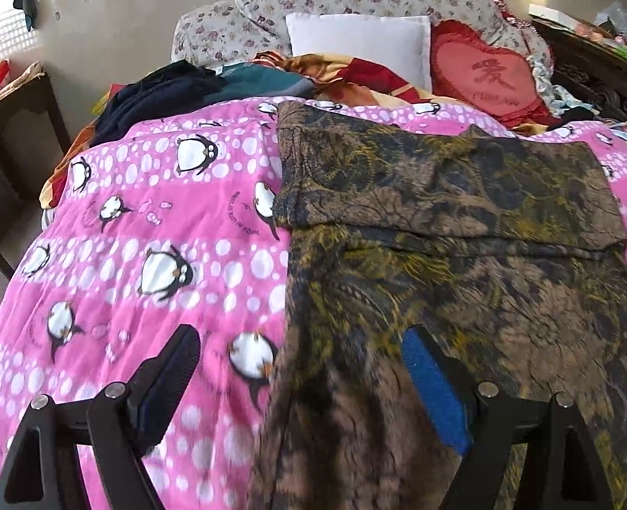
Q1. distance camera pixel (214, 158)
Report lengths in cm.
A1. 28.4 cm

Q2. camera to pixel (390, 164) distance pls
Report lengths in cm.
A2. 25.5 cm

Q3. Checking: how far is pixel (246, 334) from my camera right now? Report lengths in cm.
A3. 19.4 cm

Q4. Which of pixel (416, 46) and pixel (548, 219) is at the front, depth-wise?
A4. pixel (548, 219)

Q5. Distance between pixel (390, 164) and pixel (246, 334) please
Report lengths in cm.
A5. 18.9 cm

Q6. Depth to pixel (189, 473), please. Report lengths in cm.
A6. 12.9 cm

Q7. distance camera pixel (259, 240)
Report lengths in cm.
A7. 24.1 cm

